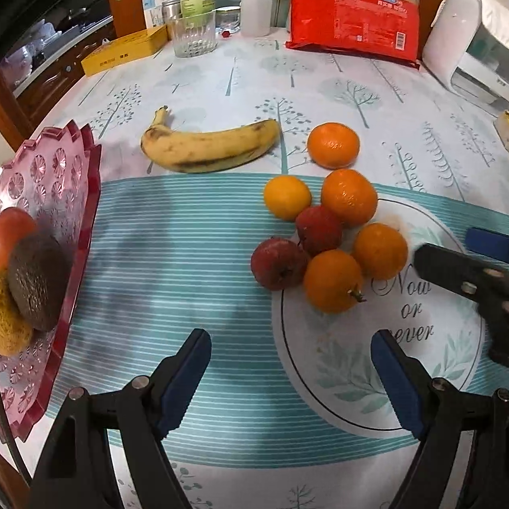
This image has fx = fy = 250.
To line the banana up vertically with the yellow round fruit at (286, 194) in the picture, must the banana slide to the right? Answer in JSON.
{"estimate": "yes"}
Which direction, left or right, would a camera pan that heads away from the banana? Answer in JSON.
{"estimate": "right"}
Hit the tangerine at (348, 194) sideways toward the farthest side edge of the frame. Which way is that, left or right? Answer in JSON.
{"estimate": "left"}
